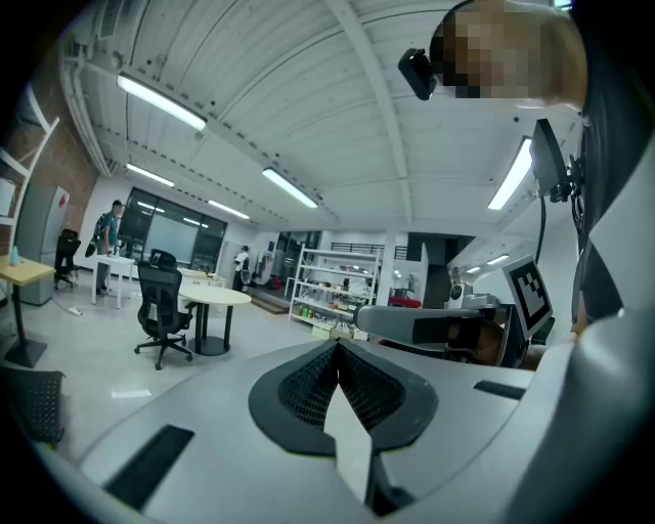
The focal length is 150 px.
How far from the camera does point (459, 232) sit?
9.074 ft

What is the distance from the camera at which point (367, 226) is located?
153.30 inches

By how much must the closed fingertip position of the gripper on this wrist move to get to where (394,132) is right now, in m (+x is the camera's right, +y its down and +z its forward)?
(0.610, -1.333, 1.087)

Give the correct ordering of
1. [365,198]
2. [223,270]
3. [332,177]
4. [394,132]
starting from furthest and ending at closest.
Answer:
1. [223,270]
2. [365,198]
3. [332,177]
4. [394,132]

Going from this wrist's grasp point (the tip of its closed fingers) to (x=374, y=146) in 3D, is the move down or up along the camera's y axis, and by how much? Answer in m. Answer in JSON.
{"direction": "up", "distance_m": 1.519}

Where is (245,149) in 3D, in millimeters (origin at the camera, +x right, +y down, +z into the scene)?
(-1256, -1619, 1765)

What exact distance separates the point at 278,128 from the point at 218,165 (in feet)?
5.74

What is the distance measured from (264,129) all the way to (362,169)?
1.51 metres

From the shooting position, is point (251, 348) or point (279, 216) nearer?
point (251, 348)

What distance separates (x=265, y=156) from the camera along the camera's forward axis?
6.812 feet

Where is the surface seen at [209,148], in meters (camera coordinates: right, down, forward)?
(-2.090, -1.926, 1.853)

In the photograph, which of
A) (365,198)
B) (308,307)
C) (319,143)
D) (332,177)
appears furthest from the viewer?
(308,307)

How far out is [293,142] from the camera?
1783 millimetres

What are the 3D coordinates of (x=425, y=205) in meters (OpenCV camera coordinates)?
(1.808, -1.098, 2.629)

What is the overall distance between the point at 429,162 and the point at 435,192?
0.74 meters

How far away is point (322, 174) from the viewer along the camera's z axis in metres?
2.44

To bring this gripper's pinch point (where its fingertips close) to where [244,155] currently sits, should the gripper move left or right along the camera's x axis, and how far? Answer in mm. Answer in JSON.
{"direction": "left", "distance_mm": 1304}

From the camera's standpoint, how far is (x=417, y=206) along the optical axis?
108.30 inches

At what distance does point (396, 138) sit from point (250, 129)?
1.85 metres

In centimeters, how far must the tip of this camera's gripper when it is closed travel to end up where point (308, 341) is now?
297.2

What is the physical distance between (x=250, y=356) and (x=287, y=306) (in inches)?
112.63

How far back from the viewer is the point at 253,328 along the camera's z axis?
106.07 inches

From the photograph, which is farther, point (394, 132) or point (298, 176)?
point (298, 176)

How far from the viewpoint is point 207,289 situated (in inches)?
70.66

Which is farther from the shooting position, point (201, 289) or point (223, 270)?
point (223, 270)

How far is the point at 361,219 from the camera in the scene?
3987 mm

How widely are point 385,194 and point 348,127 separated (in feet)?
4.99
